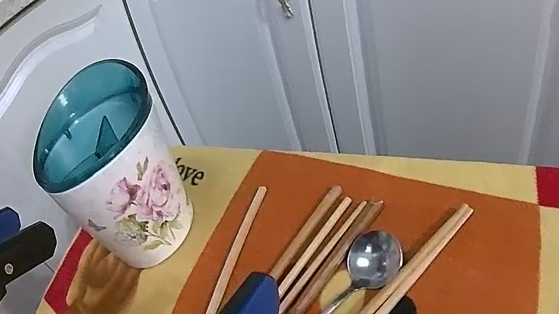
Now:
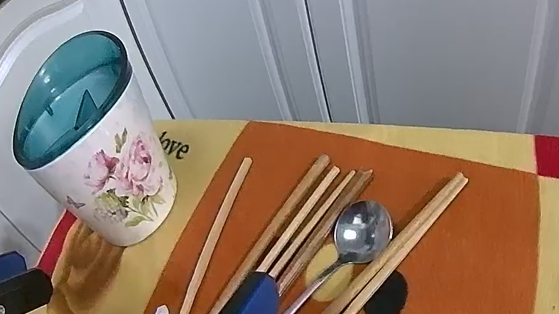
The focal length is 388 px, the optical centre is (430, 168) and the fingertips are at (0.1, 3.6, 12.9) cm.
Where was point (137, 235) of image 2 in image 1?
[155, 258]
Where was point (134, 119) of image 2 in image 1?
[155, 147]
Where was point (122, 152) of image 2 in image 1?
[144, 180]
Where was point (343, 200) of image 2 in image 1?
[355, 229]
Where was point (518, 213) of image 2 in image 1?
[521, 241]
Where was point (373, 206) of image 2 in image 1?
[384, 236]
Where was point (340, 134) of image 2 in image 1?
[351, 166]
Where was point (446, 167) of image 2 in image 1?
[453, 198]
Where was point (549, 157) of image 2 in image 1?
[550, 187]
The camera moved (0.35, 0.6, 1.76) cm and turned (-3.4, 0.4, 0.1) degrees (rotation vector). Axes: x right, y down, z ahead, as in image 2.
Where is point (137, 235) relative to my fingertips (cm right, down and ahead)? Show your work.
Same point in image 1: (155, 258)
Lens distortion: too large to triangulate
Depth by eye ≈ 24.5 cm
Right of the camera ≈ -23.7 cm
Down from the camera ≈ 5.4 cm
From the fingertips = (right, down, depth) − fingertips = (-23.7, 5.4, 24.5) − (0.1, 3.6, 12.9) = (-23.8, 1.8, 11.6) cm
Would closing now pinch that exact spot? no
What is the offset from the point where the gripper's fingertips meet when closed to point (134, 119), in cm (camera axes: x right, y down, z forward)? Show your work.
Same point in image 1: (155, 147)
Lens distortion: too large to triangulate
Depth by eye ≈ 21.4 cm
Right of the camera ≈ -20.9 cm
Down from the camera ≈ -3.5 cm
From the fingertips = (right, down, depth) − fingertips = (-20.9, -3.5, 21.4) − (0.1, 3.6, 12.9) = (-21.0, -7.1, 8.5) cm
Would closing now pinch that exact spot? no
